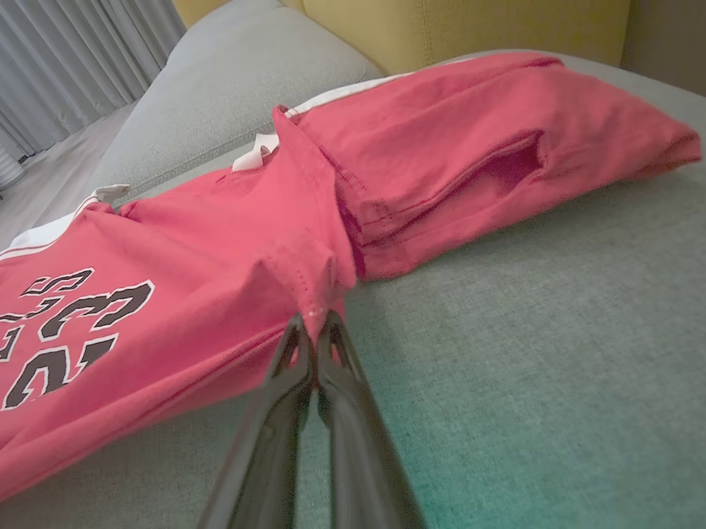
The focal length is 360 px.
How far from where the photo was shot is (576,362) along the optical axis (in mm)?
134

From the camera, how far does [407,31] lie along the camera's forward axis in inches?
19.81

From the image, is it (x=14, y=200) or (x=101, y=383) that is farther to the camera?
(x=14, y=200)

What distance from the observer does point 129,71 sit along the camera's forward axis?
9.878 feet

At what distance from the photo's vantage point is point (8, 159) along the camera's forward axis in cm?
251.0

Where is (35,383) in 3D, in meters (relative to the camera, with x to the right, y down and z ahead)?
(-0.170, 0.063, 0.169)

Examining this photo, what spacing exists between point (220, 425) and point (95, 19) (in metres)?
3.850

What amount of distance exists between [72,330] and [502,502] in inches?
8.90

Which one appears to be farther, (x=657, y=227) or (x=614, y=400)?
(x=657, y=227)

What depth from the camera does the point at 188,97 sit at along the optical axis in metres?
0.652

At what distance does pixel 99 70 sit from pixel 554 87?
3904mm

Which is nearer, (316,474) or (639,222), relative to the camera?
(316,474)

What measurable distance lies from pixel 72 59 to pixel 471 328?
13.138ft

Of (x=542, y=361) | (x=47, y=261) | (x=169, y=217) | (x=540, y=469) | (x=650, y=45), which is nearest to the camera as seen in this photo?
(x=540, y=469)

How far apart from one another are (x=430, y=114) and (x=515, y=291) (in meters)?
0.096

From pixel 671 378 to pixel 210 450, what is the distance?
16.8cm

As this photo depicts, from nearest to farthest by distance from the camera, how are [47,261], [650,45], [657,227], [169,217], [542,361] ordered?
[542,361] → [657,227] → [169,217] → [47,261] → [650,45]

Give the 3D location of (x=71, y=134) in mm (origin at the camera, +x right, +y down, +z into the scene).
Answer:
(-2592, -1221, 3120)

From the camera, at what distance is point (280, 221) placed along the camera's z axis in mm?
191

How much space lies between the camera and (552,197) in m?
0.159

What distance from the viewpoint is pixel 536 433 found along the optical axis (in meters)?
0.121

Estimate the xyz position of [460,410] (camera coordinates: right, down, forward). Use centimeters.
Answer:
(3.8, 5.2, 13.1)

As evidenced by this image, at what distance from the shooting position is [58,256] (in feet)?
0.900
